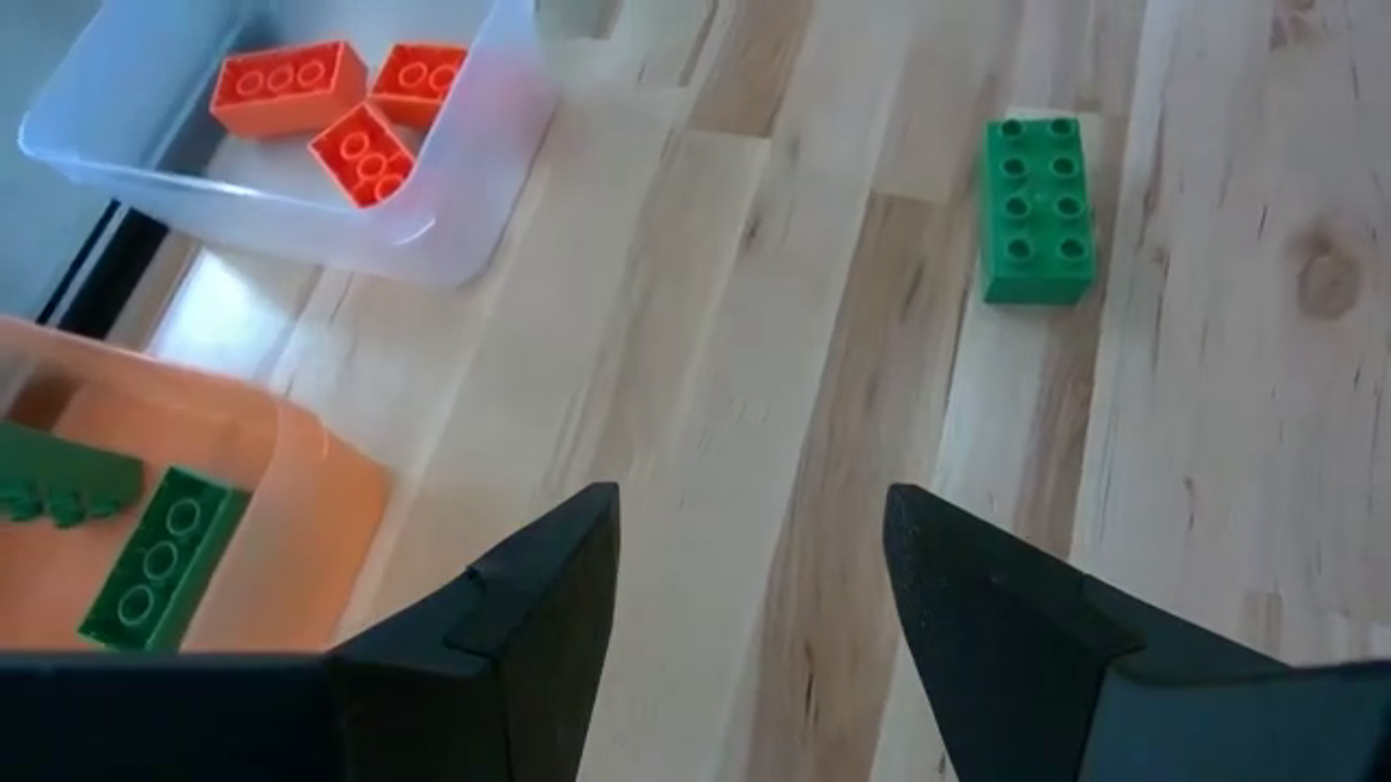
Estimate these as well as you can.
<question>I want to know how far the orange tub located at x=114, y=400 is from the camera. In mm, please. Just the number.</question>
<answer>297</answer>
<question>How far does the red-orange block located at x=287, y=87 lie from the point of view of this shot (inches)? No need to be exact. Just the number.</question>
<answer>13</answer>
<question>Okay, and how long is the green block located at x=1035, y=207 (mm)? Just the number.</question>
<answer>65</answer>
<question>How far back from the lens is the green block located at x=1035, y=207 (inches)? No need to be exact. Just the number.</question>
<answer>9</answer>
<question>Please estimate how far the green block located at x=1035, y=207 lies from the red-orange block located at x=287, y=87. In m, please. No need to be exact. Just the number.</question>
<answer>0.32</answer>
